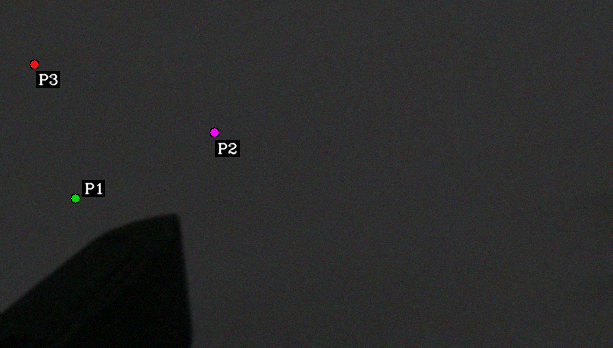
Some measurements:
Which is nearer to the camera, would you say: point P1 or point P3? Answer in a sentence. Of point P1 and point P3, nearest the camera position is point P1.
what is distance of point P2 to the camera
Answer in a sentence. Point P2 has a depth from the camera of 25.3 centimetres.
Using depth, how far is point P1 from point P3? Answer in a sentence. The real-world distance between point P1 and point P3 is approximately 10.6 centimetres.
